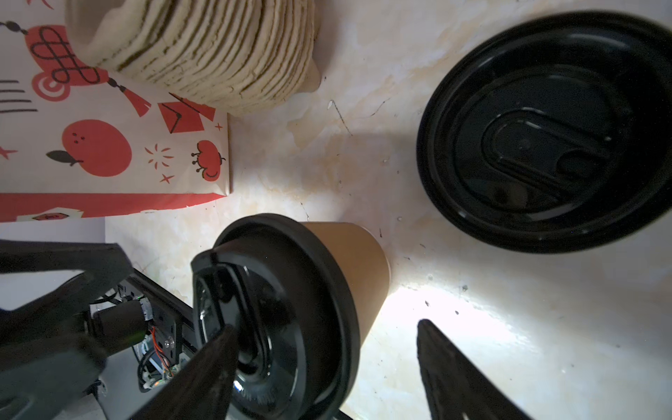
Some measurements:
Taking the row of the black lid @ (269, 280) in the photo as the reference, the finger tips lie below it.
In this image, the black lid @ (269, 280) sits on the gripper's left.
